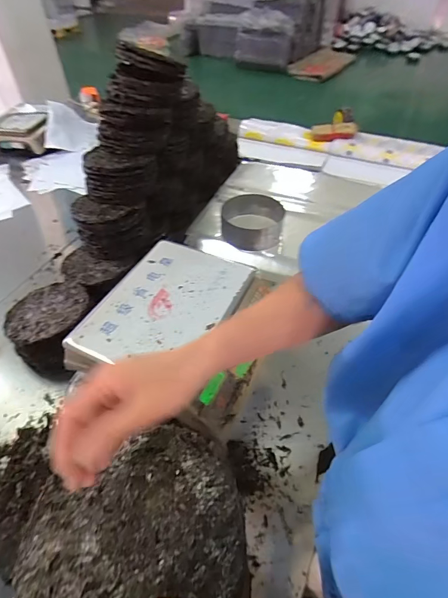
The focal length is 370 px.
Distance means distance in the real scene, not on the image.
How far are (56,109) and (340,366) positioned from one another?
1.477 metres

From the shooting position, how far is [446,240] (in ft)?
0.794

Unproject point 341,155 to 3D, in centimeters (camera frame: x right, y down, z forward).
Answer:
(46.0, -56.3, 144.2)

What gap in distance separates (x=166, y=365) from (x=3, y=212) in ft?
3.691

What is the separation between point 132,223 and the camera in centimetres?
86.9

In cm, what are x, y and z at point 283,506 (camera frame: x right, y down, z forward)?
(10.3, 36.3, 63.7)

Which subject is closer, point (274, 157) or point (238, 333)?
point (238, 333)

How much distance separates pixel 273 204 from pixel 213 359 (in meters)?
0.852

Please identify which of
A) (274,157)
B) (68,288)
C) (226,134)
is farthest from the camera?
(274,157)

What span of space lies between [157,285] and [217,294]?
0.111m

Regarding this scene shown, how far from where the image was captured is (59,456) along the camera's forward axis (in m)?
0.271

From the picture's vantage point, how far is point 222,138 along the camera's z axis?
3.968ft

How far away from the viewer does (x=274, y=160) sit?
4.540 ft

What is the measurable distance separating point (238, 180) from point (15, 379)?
0.892 meters

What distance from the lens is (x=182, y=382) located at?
0.956 feet

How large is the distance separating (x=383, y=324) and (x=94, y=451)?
239 millimetres

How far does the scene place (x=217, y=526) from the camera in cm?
31.9

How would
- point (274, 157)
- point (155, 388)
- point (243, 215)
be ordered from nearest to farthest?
point (155, 388) < point (243, 215) < point (274, 157)

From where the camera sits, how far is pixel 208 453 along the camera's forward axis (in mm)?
355

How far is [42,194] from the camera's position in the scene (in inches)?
47.73

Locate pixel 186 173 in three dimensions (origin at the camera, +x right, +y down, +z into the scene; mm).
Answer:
(-107, -358, 1046)

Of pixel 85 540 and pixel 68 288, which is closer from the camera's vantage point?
pixel 85 540

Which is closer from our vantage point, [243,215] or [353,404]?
[353,404]
